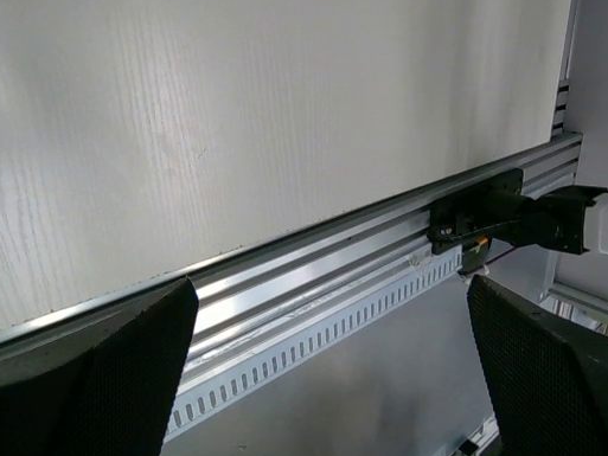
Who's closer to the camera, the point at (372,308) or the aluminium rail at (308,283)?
the aluminium rail at (308,283)
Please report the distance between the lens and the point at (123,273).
about 334 mm
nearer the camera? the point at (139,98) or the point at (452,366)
the point at (139,98)
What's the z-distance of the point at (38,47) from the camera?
about 265 mm
